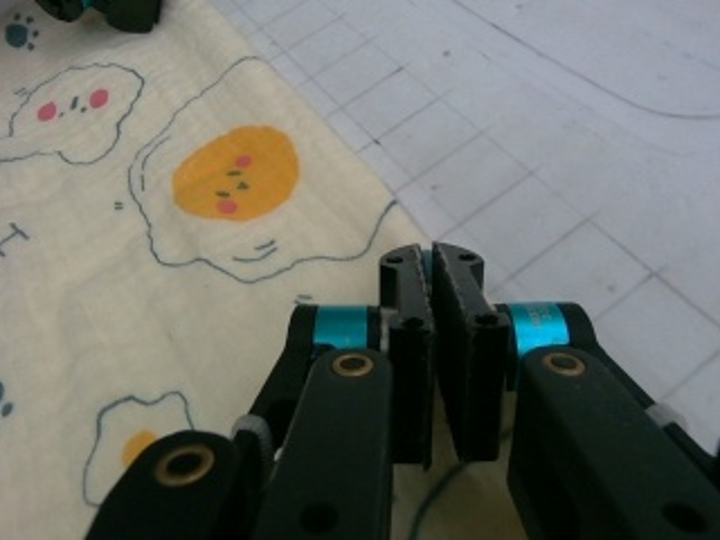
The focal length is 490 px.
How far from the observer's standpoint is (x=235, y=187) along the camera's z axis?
0.141m

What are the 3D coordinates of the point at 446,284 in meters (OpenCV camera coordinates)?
(0.015, 0.003, 0.087)

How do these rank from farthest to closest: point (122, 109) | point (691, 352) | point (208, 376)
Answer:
1. point (122, 109)
2. point (208, 376)
3. point (691, 352)

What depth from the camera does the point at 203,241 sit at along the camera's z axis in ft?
0.450

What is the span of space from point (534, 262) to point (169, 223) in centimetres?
10.2

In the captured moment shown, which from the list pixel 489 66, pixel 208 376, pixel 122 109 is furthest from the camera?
pixel 122 109

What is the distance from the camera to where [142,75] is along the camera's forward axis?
17.9 centimetres

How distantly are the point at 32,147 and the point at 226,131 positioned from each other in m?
0.079

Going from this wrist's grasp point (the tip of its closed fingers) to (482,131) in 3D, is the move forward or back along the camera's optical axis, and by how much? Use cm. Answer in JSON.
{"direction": "forward", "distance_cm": 2.5}

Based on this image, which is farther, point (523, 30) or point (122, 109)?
point (122, 109)

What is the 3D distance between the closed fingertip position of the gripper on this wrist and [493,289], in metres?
0.019

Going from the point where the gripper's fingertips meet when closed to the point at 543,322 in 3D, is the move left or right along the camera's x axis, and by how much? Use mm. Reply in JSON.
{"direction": "right", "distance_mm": 18}

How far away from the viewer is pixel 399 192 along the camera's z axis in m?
0.133

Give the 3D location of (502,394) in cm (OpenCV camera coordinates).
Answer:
(2.2, 1.9, 7.6)

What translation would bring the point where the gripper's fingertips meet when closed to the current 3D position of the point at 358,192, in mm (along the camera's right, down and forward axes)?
(-13, -27, 20)

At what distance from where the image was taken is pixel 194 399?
11.8cm

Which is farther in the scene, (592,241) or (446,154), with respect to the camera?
(446,154)

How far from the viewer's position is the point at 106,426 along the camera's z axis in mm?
121

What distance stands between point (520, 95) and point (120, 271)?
0.416ft

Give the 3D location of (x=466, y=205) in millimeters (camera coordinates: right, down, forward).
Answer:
(28, -17, 127)

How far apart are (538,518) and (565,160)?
9.2 cm

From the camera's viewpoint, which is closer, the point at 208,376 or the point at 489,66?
the point at 208,376

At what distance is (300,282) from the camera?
0.392 ft

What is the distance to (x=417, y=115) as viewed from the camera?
5.72 inches

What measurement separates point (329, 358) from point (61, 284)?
113 millimetres

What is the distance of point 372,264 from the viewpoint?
105 mm

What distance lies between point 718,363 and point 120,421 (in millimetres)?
134
